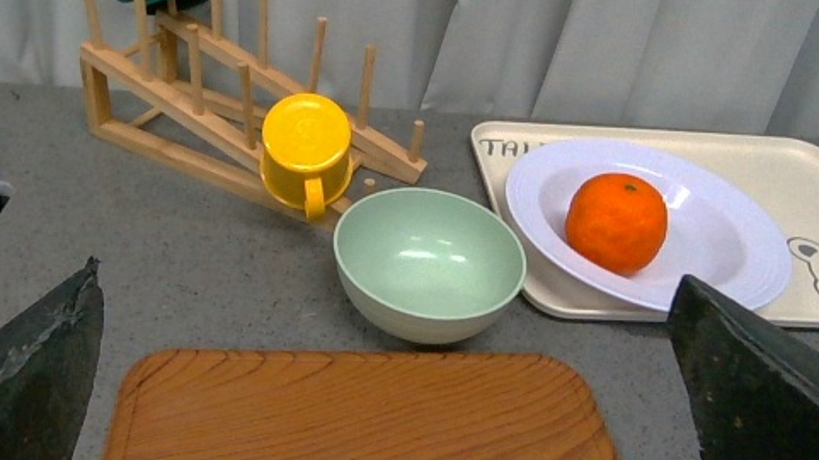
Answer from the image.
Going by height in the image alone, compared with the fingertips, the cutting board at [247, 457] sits lower.
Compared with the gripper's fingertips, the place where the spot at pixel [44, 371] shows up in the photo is lower.
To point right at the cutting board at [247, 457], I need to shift 5.0 cm left and 27.1 cm down.
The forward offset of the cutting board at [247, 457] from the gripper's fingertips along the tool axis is 17.6 cm.
